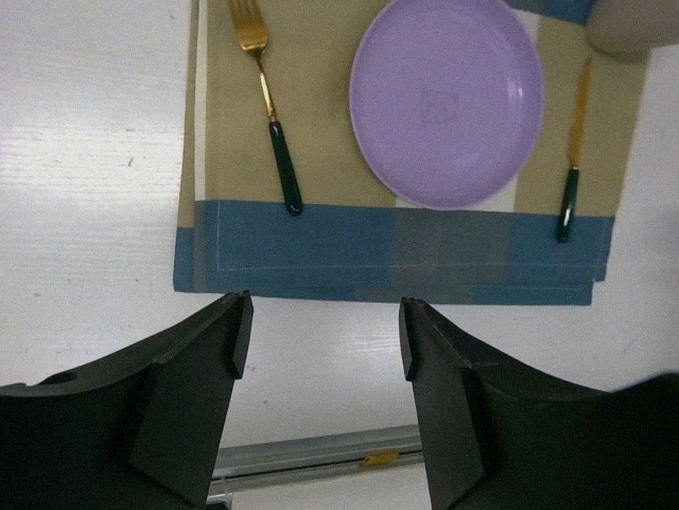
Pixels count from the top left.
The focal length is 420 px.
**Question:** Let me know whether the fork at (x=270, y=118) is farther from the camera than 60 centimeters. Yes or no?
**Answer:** no

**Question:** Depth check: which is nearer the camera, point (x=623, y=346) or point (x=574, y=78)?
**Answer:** point (x=574, y=78)

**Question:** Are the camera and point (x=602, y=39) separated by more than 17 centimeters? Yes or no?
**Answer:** yes

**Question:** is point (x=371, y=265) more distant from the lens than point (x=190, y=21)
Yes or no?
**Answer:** yes

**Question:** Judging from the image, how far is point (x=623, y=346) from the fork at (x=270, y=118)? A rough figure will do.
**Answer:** 52 centimeters

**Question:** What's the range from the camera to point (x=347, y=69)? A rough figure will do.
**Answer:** 37 centimeters

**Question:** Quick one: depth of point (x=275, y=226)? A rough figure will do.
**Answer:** 38 centimeters

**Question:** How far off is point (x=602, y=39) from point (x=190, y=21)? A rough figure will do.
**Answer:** 40 centimeters

